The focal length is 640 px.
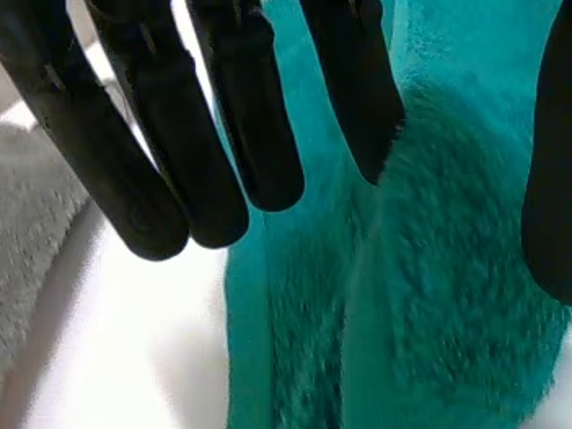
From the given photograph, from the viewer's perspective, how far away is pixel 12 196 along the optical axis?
27.0 cm

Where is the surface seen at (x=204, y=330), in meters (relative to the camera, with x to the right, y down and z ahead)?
(-0.026, 0.038, 0.206)

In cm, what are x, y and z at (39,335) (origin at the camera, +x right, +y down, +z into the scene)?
(-8.8, 4.4, 23.2)

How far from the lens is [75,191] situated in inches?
10.76

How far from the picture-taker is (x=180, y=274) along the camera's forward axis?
0.23 meters

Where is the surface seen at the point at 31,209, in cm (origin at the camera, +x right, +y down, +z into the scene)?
(-10.1, -0.1, 26.3)

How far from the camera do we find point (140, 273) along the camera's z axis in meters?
0.24

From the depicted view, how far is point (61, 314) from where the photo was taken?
0.24 m

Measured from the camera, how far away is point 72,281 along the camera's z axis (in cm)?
24.8

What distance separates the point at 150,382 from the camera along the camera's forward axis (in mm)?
198

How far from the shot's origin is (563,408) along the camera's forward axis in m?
0.14

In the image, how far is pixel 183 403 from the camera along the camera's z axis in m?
0.19
